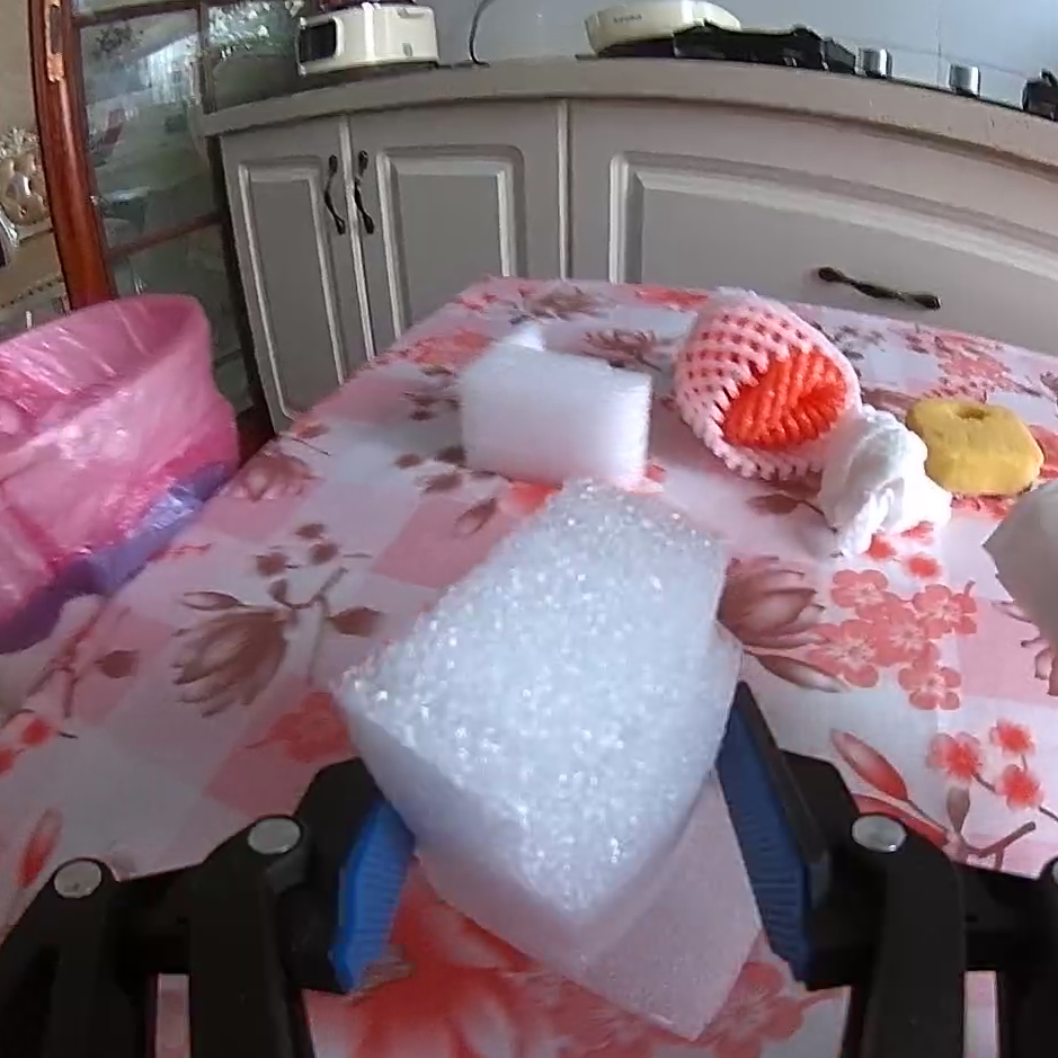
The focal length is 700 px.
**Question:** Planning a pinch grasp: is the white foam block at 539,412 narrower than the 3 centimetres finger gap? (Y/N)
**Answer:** N

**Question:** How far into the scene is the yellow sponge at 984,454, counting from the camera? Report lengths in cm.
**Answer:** 29.1 centimetres

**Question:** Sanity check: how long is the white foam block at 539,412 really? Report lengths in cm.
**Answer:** 8.5 centimetres

